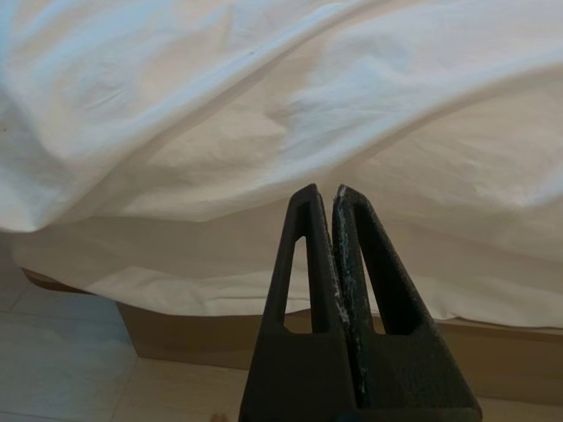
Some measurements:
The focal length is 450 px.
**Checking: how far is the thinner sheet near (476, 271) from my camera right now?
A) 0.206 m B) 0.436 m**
B

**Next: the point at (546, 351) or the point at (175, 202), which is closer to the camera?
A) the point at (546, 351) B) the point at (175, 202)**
B

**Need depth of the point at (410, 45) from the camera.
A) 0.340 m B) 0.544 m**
A

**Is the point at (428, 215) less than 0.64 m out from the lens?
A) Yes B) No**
A

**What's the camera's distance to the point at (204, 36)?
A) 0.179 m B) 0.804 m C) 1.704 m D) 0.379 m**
D

